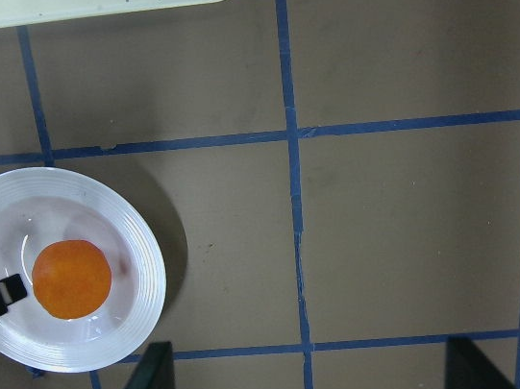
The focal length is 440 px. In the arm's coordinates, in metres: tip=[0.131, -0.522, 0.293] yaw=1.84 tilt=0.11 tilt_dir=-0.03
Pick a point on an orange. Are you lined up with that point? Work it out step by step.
Orange: pixel (71, 274)
Going straight down, the gripper lands at: (294, 188)
Gap right in the image ≈ -0.215 m
Gap up in the image ≈ -0.072 m
Image right, in the arm's axes = (cos(yaw), sin(yaw)) = (cos(1.84), sin(1.84)) = (-0.266, 0.964)
Image up, in the arm's axes = (-sin(yaw), cos(yaw)) = (-0.964, -0.266)
Move = gap right × image right + gap up × image up = -0.215 × (-0.266, 0.964) + (-0.072) × (-0.964, -0.266) = (0.127, -0.188) m
Goal = tip + move = (0.131, -0.522) + (0.127, -0.188) = (0.258, -0.710) m
Length of the move = √(0.127² + (-0.188)²) = 0.227 m
Lined up (within 0.02 m)? 0.227 ≥ 0.02, so no
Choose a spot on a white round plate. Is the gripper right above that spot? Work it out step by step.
White round plate: pixel (26, 209)
Going straight down, the gripper lands at: (294, 188)
Gap right in the image ≈ -0.266 m
Gap up in the image ≈ -0.015 m
Image right, in the arm's axes = (cos(yaw), sin(yaw)) = (cos(1.84), sin(1.84)) = (-0.266, 0.964)
Image up, in the arm's axes = (-sin(yaw), cos(yaw)) = (-0.964, -0.266)
Move = gap right × image right + gap up × image up = -0.266 × (-0.266, 0.964) + (-0.015) × (-0.964, -0.266) = (0.085, -0.252) m
Goal = tip + move = (0.131, -0.522) + (0.085, -0.252) = (0.216, -0.774) m
Length of the move = √(0.085² + (-0.252)²) = 0.266 m
Lined up (within 0.02 m)? 0.266 ≥ 0.02, so no
